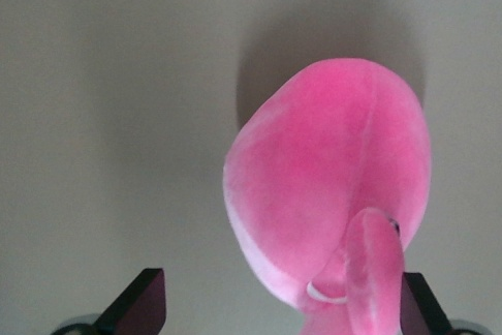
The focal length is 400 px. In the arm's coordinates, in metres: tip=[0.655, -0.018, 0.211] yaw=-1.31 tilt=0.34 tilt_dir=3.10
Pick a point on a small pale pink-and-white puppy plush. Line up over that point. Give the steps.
Small pale pink-and-white puppy plush: at (327, 169)
Going straight down, the gripper lands at: (301, 210)
Error right in the picture ≈ 0.013 m
Error up in the picture ≈ 0.021 m
Picture right, in the arm's axes = (cos(yaw), sin(yaw)) = (cos(-1.31), sin(-1.31)) = (0.258, -0.966)
Picture up, in the arm's axes = (-sin(yaw), cos(yaw)) = (0.966, 0.258)
Move = error right * picture right + error up * picture up = 0.013 * (0.258, -0.966) + 0.021 * (0.966, 0.258) = (0.024, -0.007) m
New position = tip + move = (0.655, -0.018) + (0.024, -0.007) = (0.679, -0.025) m
Length of the move = sqrt(0.024^2 + (-0.007)^2) = 0.025 m
Lined up already (within 0.02 m)? 0.025 >= 0.02, so no
